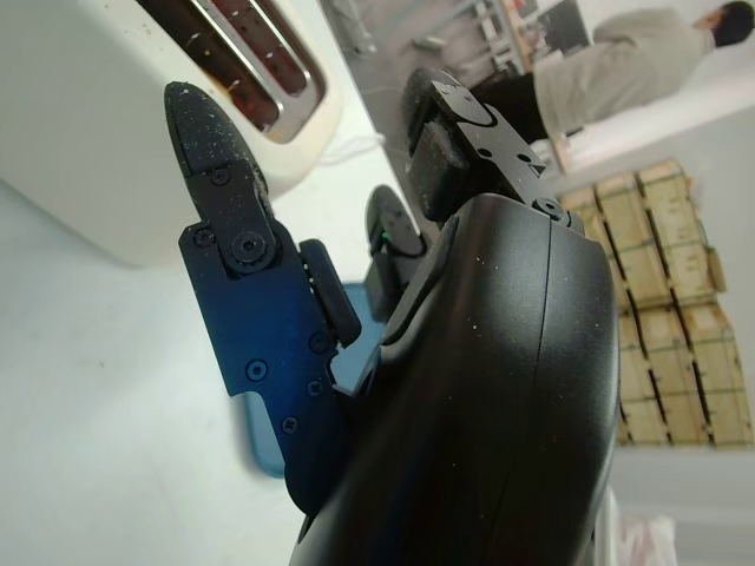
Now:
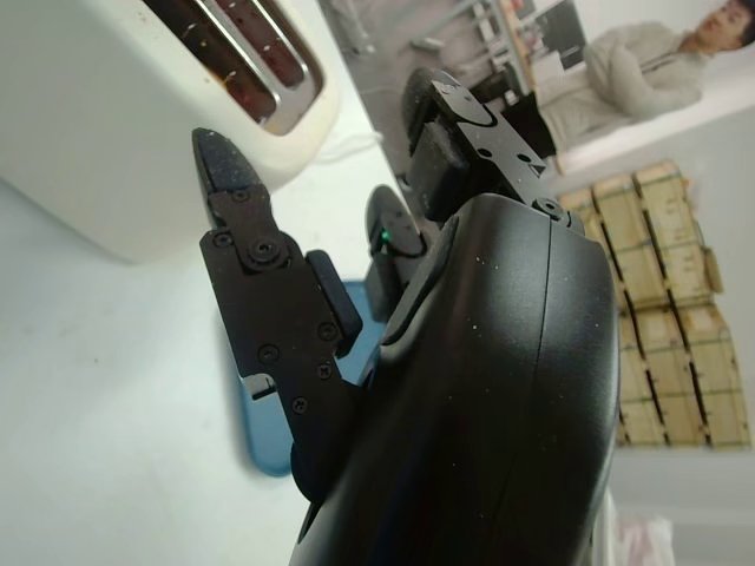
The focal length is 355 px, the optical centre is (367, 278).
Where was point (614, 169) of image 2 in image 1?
[616, 168]
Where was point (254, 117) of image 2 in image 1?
[257, 125]
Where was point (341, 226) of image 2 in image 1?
[343, 228]
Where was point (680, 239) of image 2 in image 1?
[683, 239]
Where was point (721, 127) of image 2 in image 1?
[724, 126]
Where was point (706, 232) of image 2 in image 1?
[707, 232]
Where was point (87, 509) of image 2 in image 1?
[94, 510]
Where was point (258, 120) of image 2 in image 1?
[262, 128]
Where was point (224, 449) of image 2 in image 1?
[228, 451]
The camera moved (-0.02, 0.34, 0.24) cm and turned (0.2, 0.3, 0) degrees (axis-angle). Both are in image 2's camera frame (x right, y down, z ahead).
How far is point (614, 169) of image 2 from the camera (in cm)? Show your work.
Same point in image 1: (616, 168)
Lens distortion: small
Corrected for the turn = (616, 168) rotated by (-0.2, -0.3, 0) degrees = (613, 170)
Parallax in x = 613 - 614 = -1 px, too small to triangulate
Estimated depth: about 259.7 cm
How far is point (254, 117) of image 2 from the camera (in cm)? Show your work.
Same point in image 1: (257, 125)
Lens distortion: small
Corrected for the turn = (257, 125) rotated by (-0.2, -0.3, 0) degrees = (255, 126)
Parallax in y = 126 - 117 = 9 px, too small to triangulate
Estimated depth: about 17.1 cm
